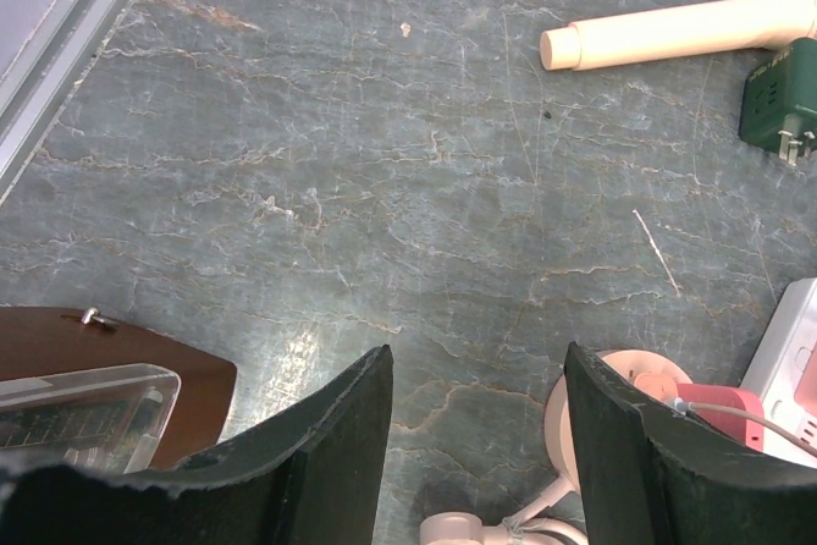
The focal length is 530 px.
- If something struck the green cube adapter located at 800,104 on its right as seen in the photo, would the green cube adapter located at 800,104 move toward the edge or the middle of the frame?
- the middle
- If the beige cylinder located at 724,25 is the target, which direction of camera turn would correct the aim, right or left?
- right
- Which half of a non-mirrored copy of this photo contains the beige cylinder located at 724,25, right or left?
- right
